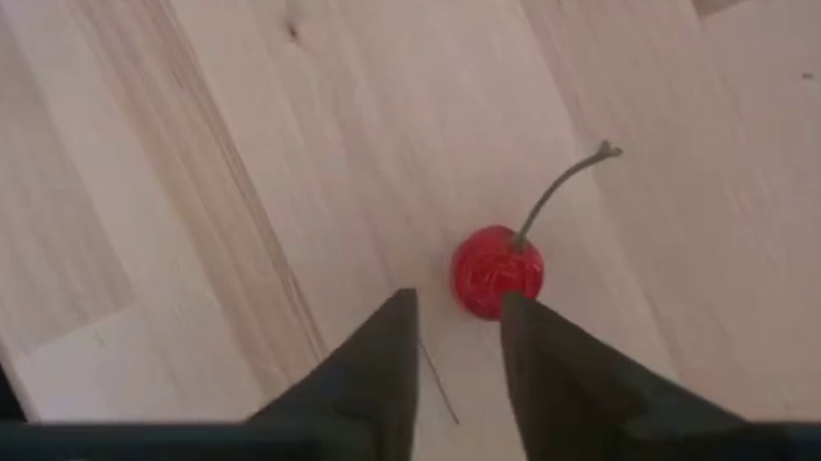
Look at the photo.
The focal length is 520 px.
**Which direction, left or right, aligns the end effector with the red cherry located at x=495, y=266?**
Right

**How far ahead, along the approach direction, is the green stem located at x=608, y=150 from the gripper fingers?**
5.8 centimetres

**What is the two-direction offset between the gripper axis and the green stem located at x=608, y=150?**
4.6 centimetres right, then 2.2 centimetres up

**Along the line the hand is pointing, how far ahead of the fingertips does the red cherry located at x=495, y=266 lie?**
3.7 centimetres

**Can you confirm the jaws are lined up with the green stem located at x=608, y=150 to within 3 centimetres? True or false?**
False

